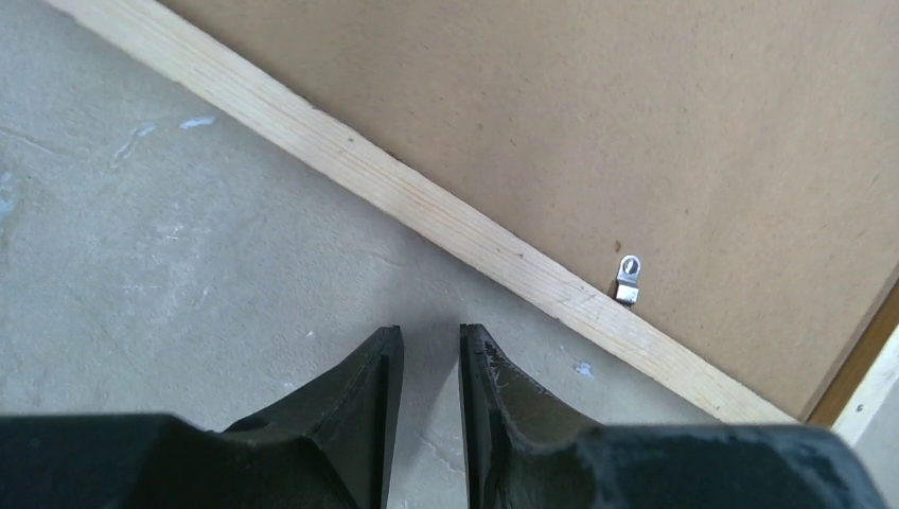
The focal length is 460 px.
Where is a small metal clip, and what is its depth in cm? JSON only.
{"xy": [629, 269], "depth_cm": 15.6}
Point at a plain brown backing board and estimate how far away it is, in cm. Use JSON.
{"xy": [666, 132], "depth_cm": 15.1}
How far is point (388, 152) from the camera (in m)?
0.135
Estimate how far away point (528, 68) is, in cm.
13.9
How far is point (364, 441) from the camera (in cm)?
8.6
